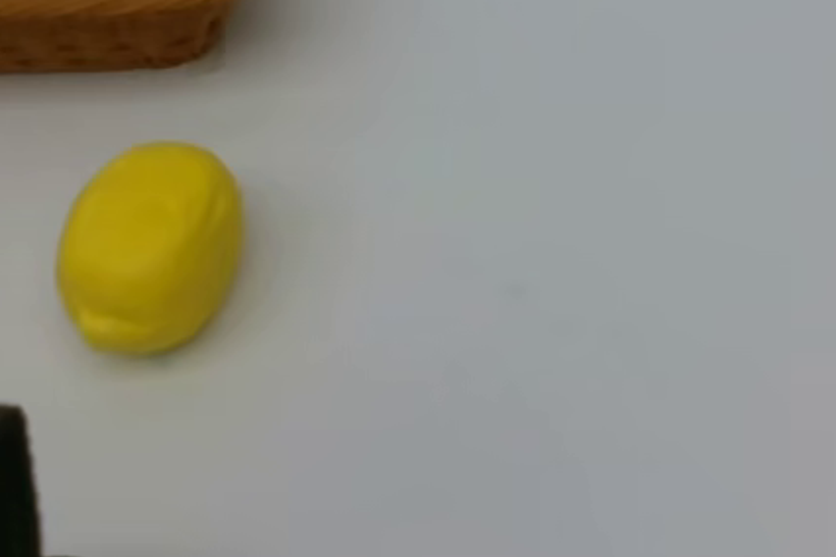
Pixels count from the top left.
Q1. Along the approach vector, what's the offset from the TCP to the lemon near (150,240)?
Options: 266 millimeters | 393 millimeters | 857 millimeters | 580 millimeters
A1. 266 millimeters

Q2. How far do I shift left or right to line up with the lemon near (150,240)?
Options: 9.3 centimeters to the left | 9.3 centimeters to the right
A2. 9.3 centimeters to the left

